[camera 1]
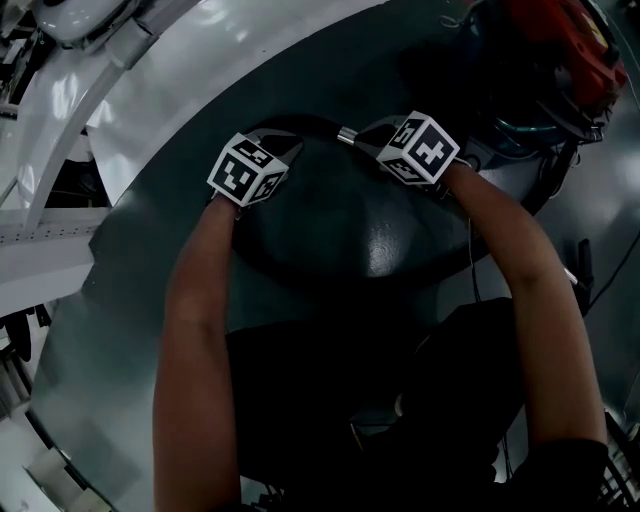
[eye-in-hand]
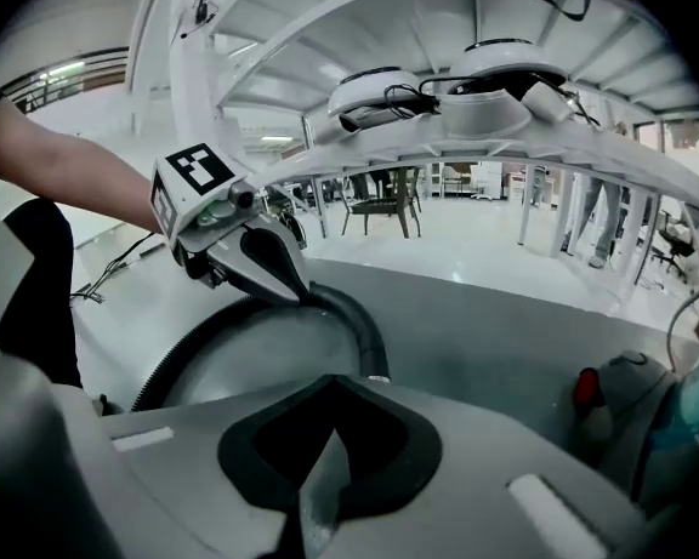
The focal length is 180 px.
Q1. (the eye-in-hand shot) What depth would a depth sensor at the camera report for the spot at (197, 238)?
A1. About 133 mm

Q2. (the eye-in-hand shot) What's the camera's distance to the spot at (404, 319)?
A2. About 300 mm

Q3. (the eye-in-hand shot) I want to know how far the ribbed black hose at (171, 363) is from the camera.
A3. About 212 mm

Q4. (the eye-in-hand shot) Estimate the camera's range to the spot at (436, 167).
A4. About 3663 mm

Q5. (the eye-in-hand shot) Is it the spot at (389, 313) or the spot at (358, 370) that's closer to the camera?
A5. The spot at (358, 370)

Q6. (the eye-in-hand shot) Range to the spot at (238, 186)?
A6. About 151 mm

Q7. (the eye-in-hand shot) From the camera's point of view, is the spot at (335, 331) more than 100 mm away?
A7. Yep

